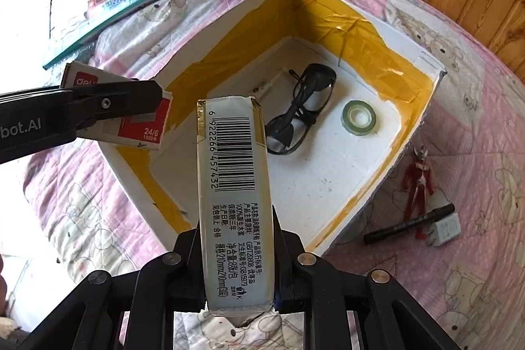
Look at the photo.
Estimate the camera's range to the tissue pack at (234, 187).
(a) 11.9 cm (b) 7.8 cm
(b)
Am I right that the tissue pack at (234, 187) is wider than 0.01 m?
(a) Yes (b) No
(a)
